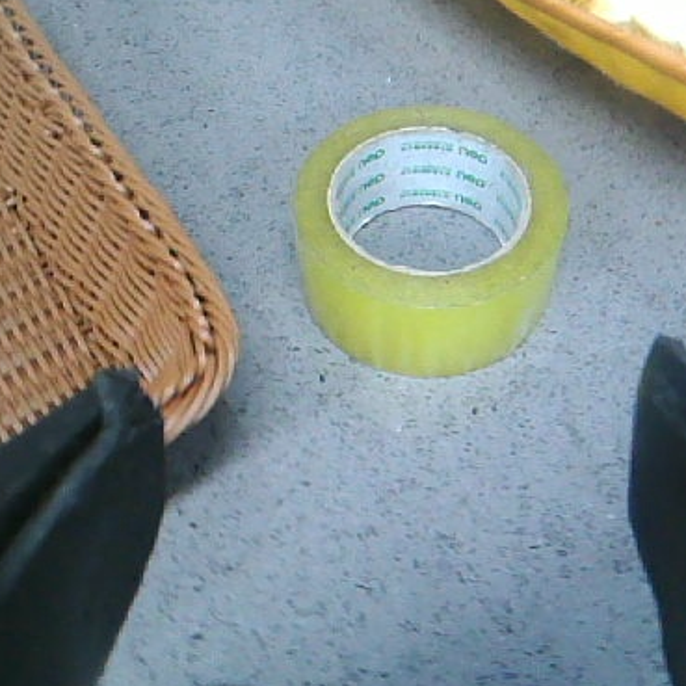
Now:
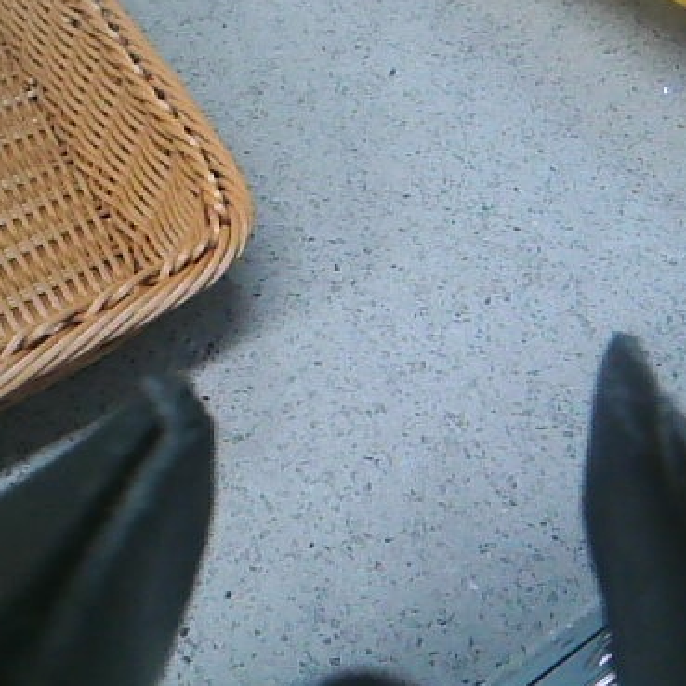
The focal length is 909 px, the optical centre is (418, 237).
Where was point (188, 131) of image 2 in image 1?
[173, 253]
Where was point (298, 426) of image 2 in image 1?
[288, 553]
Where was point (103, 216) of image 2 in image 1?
[84, 332]
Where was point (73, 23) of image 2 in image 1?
[54, 135]
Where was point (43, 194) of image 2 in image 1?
[23, 310]
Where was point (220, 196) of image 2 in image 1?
[205, 323]
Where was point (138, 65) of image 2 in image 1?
[121, 183]
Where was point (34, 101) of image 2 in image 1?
[13, 210]
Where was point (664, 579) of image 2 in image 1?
on the gripper
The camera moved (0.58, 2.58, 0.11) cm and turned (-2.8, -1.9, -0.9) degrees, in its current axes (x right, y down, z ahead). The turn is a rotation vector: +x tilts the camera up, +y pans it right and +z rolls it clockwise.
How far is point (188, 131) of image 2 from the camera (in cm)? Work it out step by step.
Same point in image 1: (173, 253)
Lens distortion: small
With the camera's turn undone = (173, 253) rotated by (2.8, 1.9, 0.9) degrees = (205, 205)
Shift in y = 205 - 131 = 74 px
Pixels from centre = 205 - 237 = -32 px
Depth = (focal length * move down - pixels from centre * move ahead) / shift = (909 * 2.58 - (-32) * 0.11) / 74 = (2345.22 - (-3.52)) / 74 = 2348.74 / 74 = 31.7 cm
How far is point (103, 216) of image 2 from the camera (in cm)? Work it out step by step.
Same point in image 1: (84, 332)
Lens distortion: small
With the camera's turn undone = (84, 332) rotated by (2.8, 1.9, 0.9) degrees = (118, 282)
Shift in y = 282 - 216 = 66 px
Pixels from centre = 282 - 237 = 45 px
Depth = (focal length * move down - pixels from centre * move ahead) / shift = (909 * 2.58 - 45 * 0.11) / 66 = (2345.22 - 4.95) / 66 = 2340.27 / 66 = 35.5 cm
